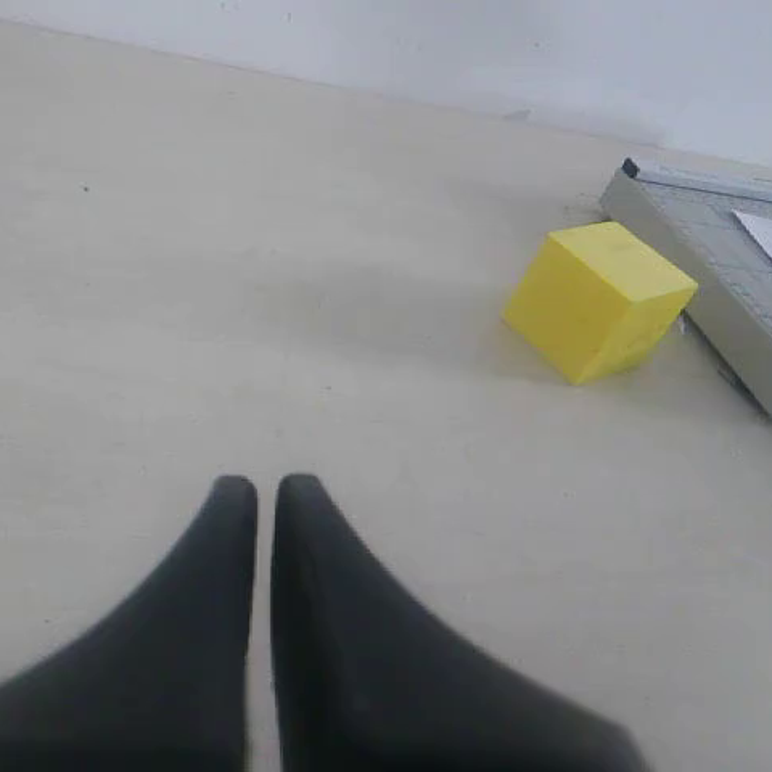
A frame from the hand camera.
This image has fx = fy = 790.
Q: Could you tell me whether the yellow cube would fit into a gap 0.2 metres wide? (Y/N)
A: Y
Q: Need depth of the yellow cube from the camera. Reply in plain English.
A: 0.402 metres from the camera.
